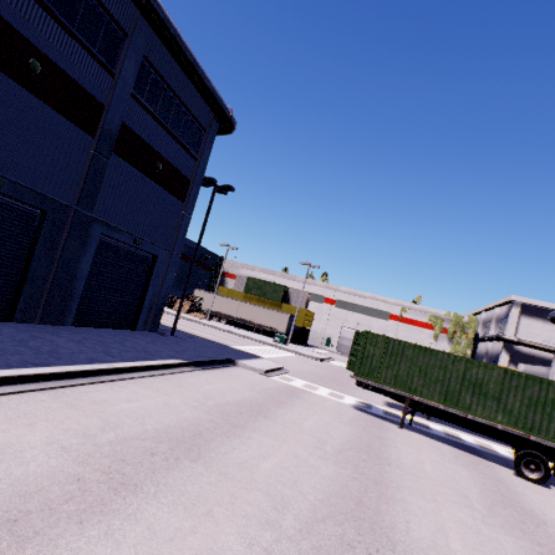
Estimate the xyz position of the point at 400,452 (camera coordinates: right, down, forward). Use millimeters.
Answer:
(3899, 5661, 13280)

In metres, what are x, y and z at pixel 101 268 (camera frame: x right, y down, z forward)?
(-8.57, -0.45, 18.63)

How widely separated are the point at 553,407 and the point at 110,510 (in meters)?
15.6

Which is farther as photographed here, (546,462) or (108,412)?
(546,462)

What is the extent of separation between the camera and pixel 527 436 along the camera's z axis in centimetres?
1514

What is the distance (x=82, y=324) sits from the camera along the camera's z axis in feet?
60.0

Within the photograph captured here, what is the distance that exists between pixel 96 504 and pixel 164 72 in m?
19.5

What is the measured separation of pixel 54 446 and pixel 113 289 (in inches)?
563

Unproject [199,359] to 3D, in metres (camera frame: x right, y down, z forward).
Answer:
(-3.68, 3.78, 18.27)

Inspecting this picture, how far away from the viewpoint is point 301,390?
19819mm

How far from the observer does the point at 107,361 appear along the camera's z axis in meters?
12.5

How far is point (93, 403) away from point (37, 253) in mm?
8391

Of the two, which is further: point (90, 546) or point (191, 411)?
point (191, 411)

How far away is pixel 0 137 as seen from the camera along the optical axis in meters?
12.3

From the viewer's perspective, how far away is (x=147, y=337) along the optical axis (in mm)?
20261

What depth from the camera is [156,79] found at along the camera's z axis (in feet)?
61.9

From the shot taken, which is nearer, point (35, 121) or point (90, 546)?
point (90, 546)

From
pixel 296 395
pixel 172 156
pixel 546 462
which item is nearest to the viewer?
pixel 546 462

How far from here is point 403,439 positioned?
1535 cm

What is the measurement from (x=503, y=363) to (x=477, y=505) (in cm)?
5958

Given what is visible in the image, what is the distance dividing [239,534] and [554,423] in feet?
45.7

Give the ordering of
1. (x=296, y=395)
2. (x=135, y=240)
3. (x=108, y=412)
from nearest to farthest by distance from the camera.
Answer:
(x=108, y=412), (x=296, y=395), (x=135, y=240)

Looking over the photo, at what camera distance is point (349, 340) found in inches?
2694
